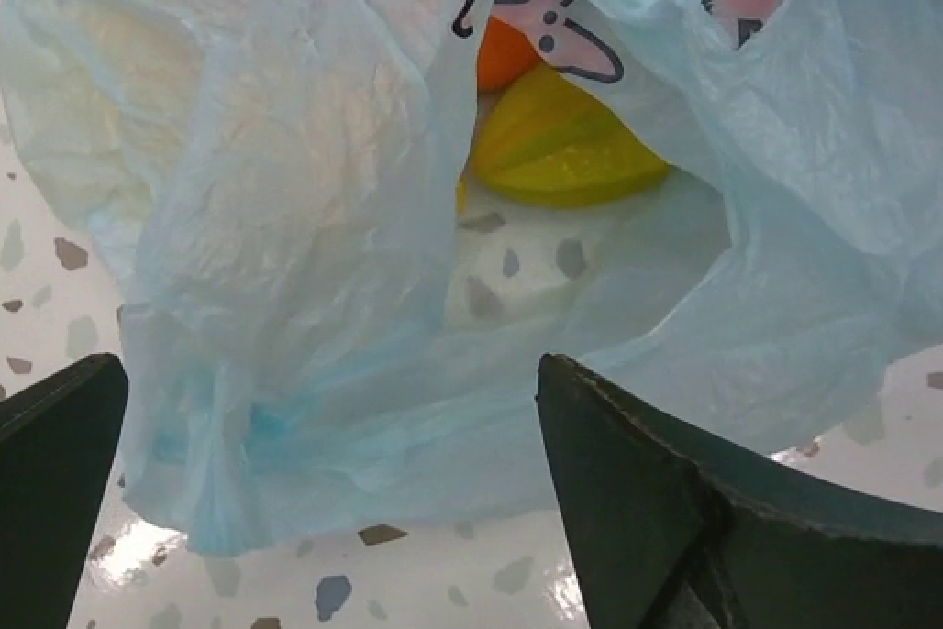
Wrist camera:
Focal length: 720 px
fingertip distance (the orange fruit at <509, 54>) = 17.5 cm.
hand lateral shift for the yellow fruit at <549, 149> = Right 7.9 cm.
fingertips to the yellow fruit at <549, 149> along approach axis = 13.0 cm.
